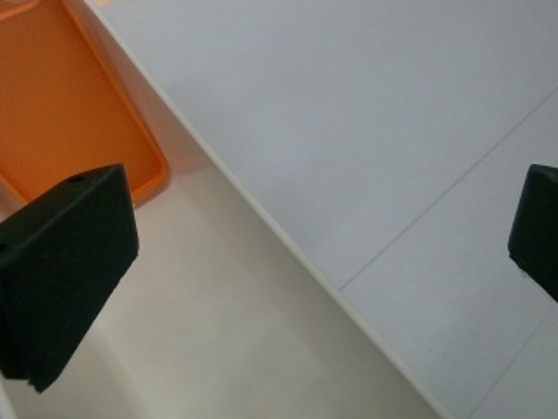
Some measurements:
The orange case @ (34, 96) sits 19.1 centimetres from the camera.
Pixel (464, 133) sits 27.0 centimetres from the camera.
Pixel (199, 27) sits 30.8 centimetres from the camera.
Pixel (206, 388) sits 19.5 centimetres from the camera.
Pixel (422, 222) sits 23.8 centimetres from the camera.
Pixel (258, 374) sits 19.8 centimetres from the camera.
